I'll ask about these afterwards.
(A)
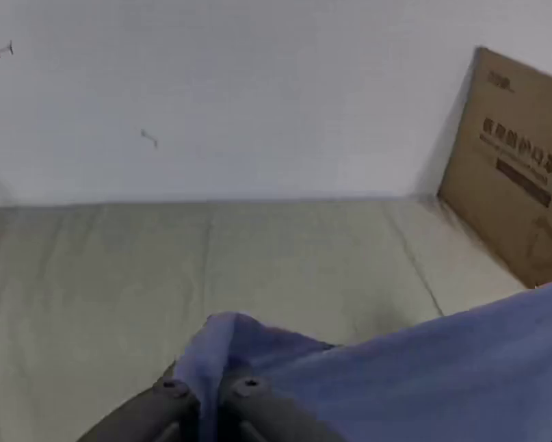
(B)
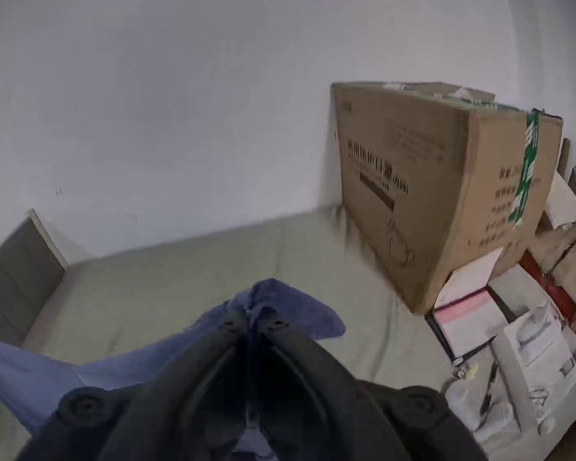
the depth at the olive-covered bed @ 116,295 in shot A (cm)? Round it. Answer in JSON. {"answer_cm": 66}
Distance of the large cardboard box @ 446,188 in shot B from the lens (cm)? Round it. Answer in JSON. {"answer_cm": 37}
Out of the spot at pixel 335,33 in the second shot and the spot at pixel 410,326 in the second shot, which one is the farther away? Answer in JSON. {"answer": "spot at pixel 335,33 in the second shot"}
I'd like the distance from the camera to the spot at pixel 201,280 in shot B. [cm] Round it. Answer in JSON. {"answer_cm": 76}
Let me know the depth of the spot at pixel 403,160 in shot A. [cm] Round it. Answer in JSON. {"answer_cm": 114}
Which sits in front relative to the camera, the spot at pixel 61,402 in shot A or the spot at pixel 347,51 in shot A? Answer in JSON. {"answer": "spot at pixel 61,402 in shot A"}
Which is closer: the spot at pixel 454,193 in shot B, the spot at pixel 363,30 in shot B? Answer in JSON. {"answer": "spot at pixel 454,193 in shot B"}
